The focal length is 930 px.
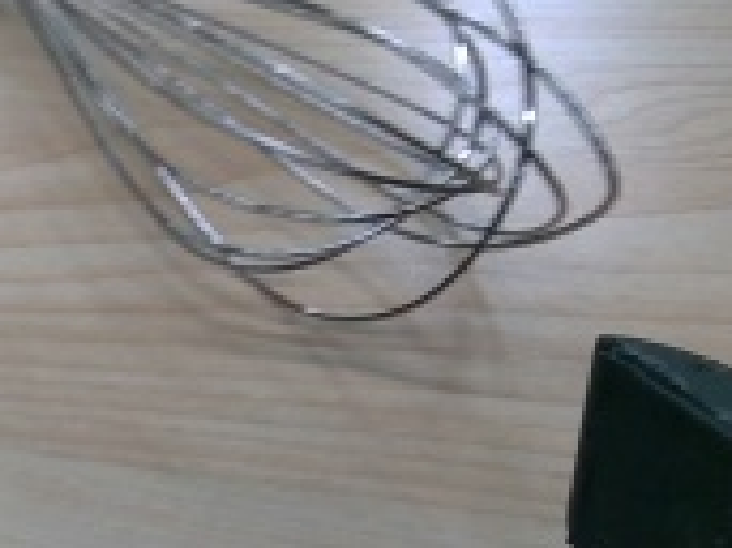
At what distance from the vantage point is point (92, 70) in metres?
0.21

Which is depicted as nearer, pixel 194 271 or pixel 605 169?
pixel 194 271

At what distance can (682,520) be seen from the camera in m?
0.09

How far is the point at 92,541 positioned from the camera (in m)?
0.13

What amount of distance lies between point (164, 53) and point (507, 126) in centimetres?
8.0

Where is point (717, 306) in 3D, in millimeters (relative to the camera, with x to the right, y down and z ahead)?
(58, 6, 173)

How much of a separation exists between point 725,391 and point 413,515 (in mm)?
60

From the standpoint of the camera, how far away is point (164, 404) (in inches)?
5.85

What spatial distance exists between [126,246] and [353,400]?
0.180 feet

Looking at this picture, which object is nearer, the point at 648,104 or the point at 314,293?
the point at 314,293

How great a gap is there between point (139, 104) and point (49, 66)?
0.03 m

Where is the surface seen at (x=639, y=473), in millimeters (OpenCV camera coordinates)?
(25, 19, 94)

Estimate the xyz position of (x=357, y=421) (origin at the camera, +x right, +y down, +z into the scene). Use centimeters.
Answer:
(-0.2, 2.4, 15.0)

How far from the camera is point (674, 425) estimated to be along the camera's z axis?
3.52 inches

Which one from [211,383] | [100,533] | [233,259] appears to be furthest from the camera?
[233,259]

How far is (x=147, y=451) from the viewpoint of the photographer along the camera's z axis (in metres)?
0.14

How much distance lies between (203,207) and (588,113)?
3.27 inches

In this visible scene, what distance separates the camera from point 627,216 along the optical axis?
0.614 ft

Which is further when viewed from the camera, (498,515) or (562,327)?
(562,327)

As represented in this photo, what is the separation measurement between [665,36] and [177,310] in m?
0.13

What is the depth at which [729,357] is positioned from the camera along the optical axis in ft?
0.54

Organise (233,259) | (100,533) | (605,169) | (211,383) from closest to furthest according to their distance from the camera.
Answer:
(100,533)
(211,383)
(233,259)
(605,169)

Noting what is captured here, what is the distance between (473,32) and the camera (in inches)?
9.04
